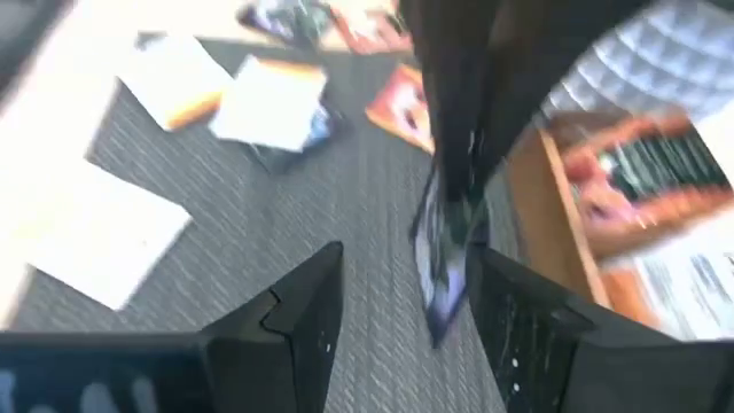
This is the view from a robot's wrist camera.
Would you say the point at (553, 359) sits under 4 centimetres away from the camera?
Options: Yes | No
No

Depth reading at the point at (407, 104)?
Options: 31.2 centimetres | 19.3 centimetres
31.2 centimetres

How far off is the point at (120, 267) from whoever took this picture?
Options: 21.3 centimetres | 48.1 centimetres | 32.0 centimetres | 14.2 centimetres
21.3 centimetres

the point at (266, 328) or the point at (149, 125) nearer to camera
Options: the point at (266, 328) | the point at (149, 125)
the point at (266, 328)

Range to the point at (311, 231)?
Options: 40.5 centimetres | 108.1 centimetres | 24.8 centimetres | 66.1 centimetres
24.8 centimetres

How far from the camera would you say the point at (258, 213) is?
Options: 3.5 centimetres | 24.7 centimetres | 12.9 centimetres | 6.7 centimetres
24.7 centimetres

